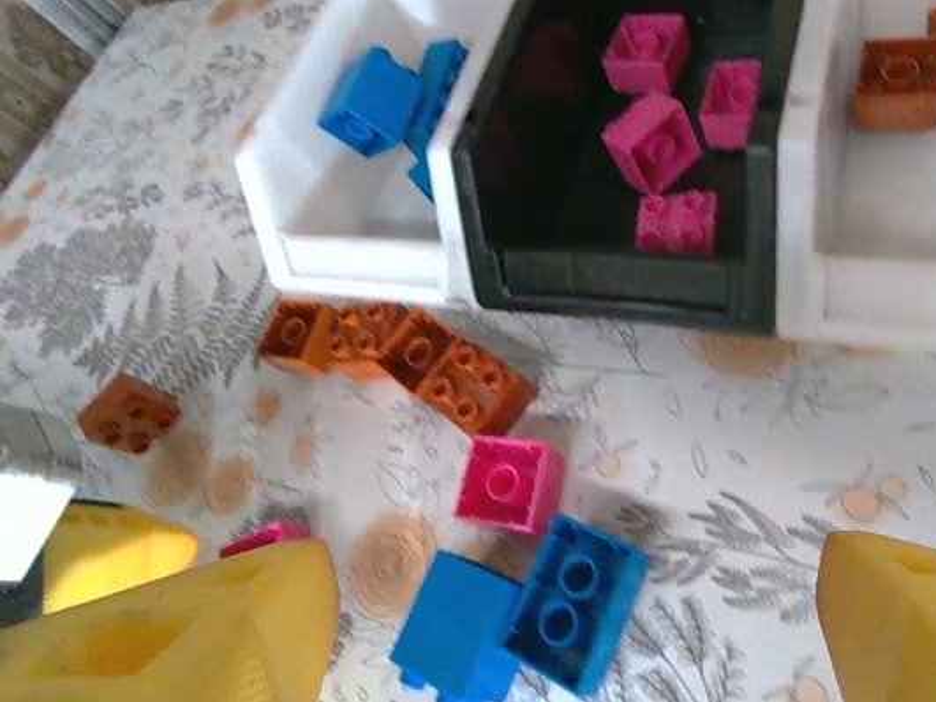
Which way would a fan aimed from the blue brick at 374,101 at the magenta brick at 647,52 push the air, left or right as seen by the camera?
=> right
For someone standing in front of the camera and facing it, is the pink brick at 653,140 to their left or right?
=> left
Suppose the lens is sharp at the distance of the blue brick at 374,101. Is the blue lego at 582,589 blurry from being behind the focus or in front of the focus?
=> in front of the focus
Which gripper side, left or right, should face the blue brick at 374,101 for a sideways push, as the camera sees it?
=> left
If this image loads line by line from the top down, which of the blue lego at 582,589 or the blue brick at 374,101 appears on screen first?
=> the blue brick
